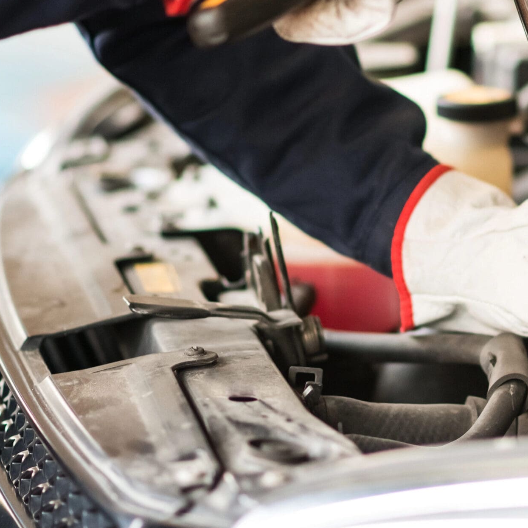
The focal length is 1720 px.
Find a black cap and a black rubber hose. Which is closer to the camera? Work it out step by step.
Black cap: pixel (477, 105), depth ≈ 119.5 cm
Black rubber hose: pixel (440, 349), depth ≈ 105.8 cm
Comparison: 105.8 < 119.5
Answer: black rubber hose
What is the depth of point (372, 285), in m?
1.180
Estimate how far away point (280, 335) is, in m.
1.021
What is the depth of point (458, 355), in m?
1.052
